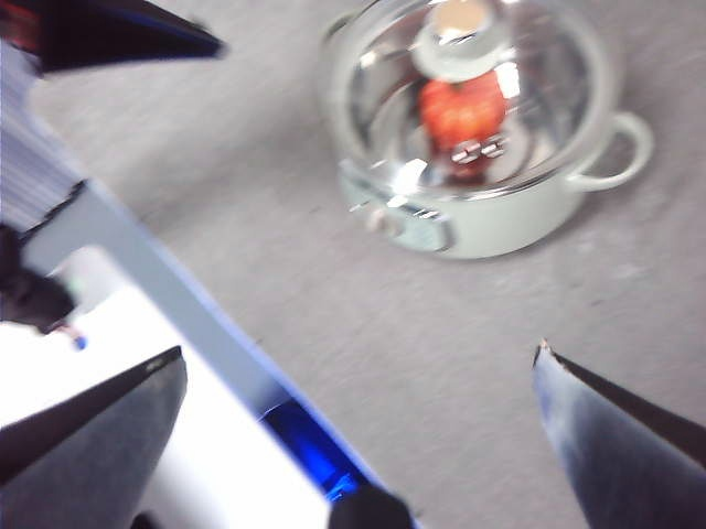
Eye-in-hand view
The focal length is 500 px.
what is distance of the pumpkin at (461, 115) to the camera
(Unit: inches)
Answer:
It's roughly 17.3 in from the lens.
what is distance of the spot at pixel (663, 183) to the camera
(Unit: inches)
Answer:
It's roughly 19.2 in from the lens.
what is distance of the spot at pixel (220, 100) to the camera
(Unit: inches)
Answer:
It's roughly 25.5 in from the lens.
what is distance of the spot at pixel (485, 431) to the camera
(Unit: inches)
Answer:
It's roughly 17.1 in from the lens.
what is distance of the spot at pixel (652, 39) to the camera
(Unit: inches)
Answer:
It's roughly 21.7 in from the lens.
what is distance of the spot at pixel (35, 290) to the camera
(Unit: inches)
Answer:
It's roughly 20.3 in from the lens.
